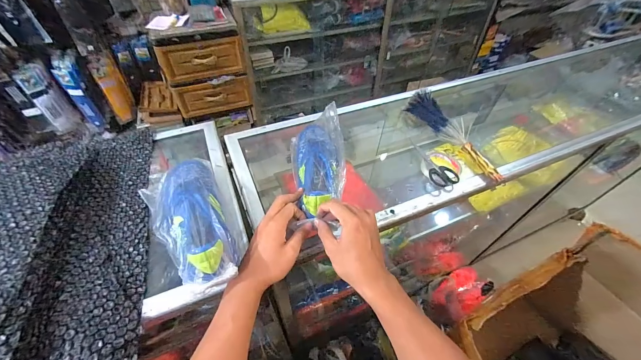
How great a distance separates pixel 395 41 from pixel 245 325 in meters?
2.152

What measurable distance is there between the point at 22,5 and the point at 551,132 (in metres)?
2.421

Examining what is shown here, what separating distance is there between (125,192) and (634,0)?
2805 millimetres

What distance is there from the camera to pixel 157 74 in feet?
5.668

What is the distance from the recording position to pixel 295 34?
172.5cm

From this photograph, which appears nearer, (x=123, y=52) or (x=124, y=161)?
(x=124, y=161)

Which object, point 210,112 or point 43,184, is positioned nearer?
point 43,184

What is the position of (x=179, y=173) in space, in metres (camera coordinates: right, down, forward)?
(-0.259, -0.012, 0.502)

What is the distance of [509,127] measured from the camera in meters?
1.015

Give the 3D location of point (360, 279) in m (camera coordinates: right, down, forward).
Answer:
(0.055, 0.138, 0.377)

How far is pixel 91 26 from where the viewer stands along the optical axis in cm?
143.9

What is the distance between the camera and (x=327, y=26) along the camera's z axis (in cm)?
174.8

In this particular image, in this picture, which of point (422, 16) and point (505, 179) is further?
point (422, 16)

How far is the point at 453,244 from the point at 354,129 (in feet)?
3.903

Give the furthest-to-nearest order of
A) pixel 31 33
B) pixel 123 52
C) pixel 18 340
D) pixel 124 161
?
pixel 123 52 > pixel 31 33 > pixel 124 161 > pixel 18 340

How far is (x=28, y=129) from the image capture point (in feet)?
5.325

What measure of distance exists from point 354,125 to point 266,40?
2.941 feet

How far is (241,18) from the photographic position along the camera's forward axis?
4.939 ft

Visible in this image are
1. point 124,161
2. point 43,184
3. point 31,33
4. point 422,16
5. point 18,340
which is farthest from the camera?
point 422,16

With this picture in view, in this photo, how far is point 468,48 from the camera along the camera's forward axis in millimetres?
2300

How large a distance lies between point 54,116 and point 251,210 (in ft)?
5.799

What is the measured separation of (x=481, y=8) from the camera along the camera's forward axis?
6.616ft

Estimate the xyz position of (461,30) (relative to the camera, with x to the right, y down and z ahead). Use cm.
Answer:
(111.0, -117.7, 214.9)
